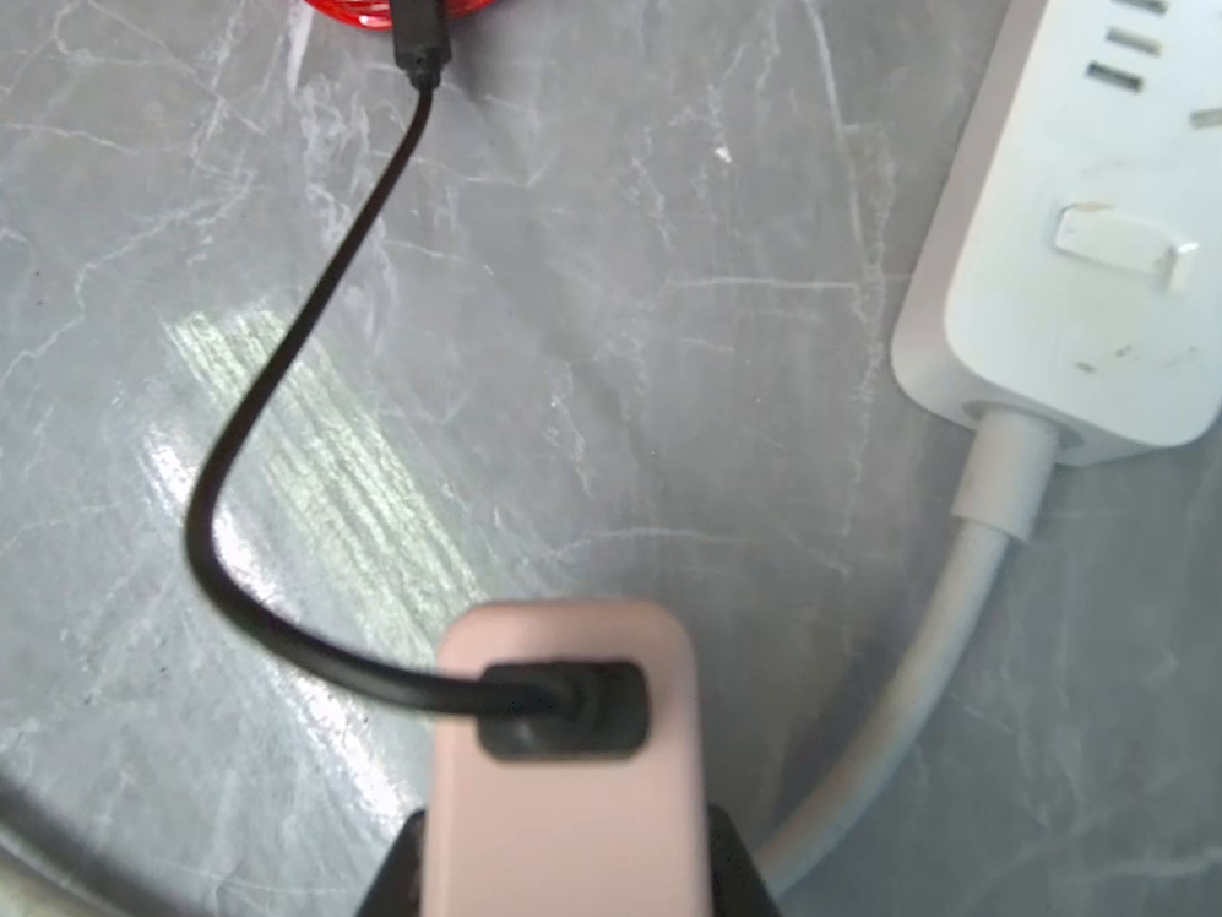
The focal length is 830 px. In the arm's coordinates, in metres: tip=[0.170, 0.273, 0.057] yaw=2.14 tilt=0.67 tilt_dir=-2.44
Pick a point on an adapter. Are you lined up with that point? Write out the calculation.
Adapter: pixel (533, 813)
Where the gripper would land, going straight down: (571, 853)
Error right in the image ≈ -0.001 m
Error up in the image ≈ 0.009 m
Image right, in the arm's axes = (cos(yaw), sin(yaw)) = (cos(2.14), sin(2.14)) = (-0.539, 0.842)
Image up, in the arm's axes = (-sin(yaw), cos(yaw)) = (-0.842, -0.539)
Move = error right * image right + error up * image up = -0.001 * (-0.539, 0.842) + 0.009 * (-0.842, -0.539) = (-0.007, -0.006) m
Goal = tip + move = (0.170, 0.273) + (-0.007, -0.006) = (0.163, 0.267) m
Distance to move = sqrt((-0.007)^2 + (-0.006)^2) = 0.009 m
Lined up (within 0.02 m)? 0.009 < 0.02, so yes
